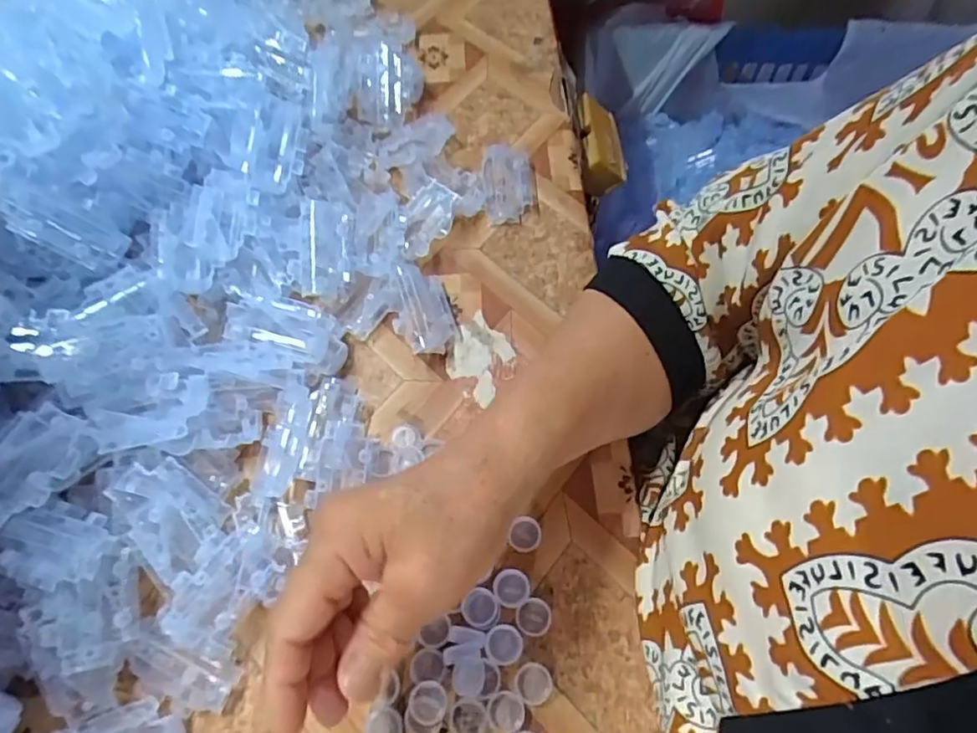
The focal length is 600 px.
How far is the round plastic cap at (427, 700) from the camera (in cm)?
32.5
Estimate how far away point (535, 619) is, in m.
0.34
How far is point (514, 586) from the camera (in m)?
0.34
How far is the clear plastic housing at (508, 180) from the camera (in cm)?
46.7
